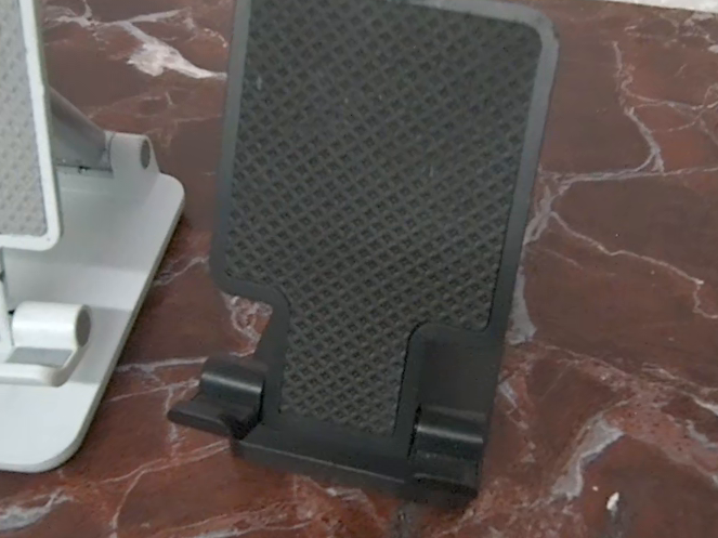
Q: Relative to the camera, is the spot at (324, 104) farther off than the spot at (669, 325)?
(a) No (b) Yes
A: (a)
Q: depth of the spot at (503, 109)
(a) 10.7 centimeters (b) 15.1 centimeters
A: (b)
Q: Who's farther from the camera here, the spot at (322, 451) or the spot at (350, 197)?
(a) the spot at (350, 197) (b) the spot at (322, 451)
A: (b)
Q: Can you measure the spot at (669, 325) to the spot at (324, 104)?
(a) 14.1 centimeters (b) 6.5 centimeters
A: (a)
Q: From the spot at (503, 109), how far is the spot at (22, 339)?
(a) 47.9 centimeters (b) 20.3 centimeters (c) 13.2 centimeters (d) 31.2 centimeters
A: (c)
